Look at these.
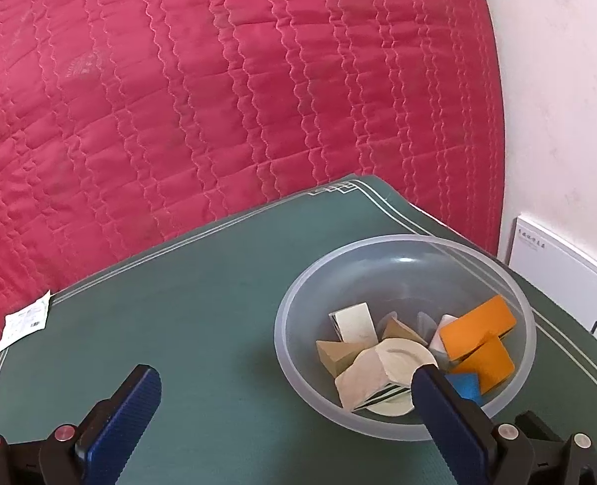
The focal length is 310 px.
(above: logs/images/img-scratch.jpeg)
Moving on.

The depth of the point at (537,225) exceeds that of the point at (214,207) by 16.2 cm.
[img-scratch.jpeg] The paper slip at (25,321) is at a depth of 37.7 cm.
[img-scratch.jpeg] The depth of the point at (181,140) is 45.7 cm.
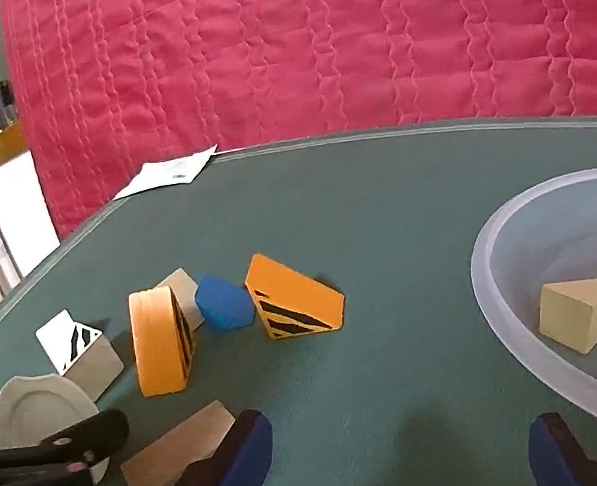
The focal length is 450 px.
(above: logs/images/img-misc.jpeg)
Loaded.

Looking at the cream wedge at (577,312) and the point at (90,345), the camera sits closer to the cream wedge at (577,312).
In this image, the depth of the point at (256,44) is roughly 58.5 cm.
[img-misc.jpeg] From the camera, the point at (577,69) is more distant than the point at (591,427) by 29.3 cm.
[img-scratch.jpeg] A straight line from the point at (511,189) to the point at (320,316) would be 79.7 cm long.
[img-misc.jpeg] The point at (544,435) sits 8.4 cm from the camera.
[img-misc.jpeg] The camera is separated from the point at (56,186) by 87.7 cm.
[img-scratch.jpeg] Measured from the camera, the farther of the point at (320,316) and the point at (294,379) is the point at (320,316).
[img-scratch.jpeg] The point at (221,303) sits 34.5 cm from the camera.
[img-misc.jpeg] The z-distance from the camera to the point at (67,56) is 71.7 cm.
